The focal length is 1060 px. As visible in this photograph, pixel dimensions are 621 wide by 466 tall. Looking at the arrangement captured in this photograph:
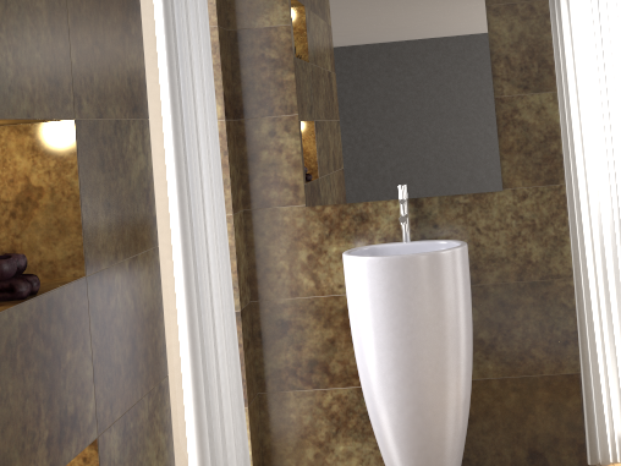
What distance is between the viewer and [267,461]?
14.1 ft

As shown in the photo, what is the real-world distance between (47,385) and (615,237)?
246 centimetres

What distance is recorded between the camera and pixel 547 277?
13.4 feet

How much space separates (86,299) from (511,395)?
7.14 feet

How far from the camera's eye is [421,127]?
408 cm

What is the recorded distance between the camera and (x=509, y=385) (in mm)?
4146

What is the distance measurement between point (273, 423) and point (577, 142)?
63.3 inches

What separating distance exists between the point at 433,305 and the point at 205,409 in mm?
928

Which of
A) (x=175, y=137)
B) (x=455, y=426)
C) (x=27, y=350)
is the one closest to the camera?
(x=27, y=350)

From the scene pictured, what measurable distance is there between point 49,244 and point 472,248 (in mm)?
2054

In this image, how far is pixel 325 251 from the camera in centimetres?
419

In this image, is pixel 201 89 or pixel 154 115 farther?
pixel 154 115

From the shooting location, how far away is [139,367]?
2.81 metres

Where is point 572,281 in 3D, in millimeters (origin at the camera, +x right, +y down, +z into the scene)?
(1001, 182, 4070)

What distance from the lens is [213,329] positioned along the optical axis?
3392 mm

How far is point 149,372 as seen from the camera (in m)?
2.89

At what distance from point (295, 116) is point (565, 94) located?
105 centimetres

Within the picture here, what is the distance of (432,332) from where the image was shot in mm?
3734

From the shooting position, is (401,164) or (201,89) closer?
(201,89)

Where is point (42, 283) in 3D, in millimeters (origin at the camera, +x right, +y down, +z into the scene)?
(-588, 104, 2392)

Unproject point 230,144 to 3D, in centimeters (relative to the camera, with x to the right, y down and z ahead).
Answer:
(-31, -34, 405)

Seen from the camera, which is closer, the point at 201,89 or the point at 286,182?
the point at 201,89

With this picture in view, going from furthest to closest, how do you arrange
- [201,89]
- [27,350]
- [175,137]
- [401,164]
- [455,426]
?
[401,164] > [455,426] > [201,89] > [175,137] > [27,350]
